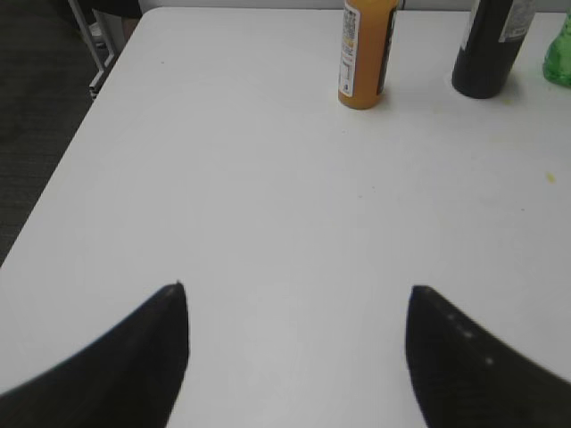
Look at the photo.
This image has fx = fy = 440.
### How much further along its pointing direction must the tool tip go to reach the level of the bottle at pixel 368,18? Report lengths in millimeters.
Projected onto the approach axis, the distance from the fingertips to the bottle at pixel 368,18 comes to 345mm.

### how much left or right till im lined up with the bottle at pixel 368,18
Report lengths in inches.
Laterally, the bottle at pixel 368,18 lies away from the gripper tips by 2.8in right.

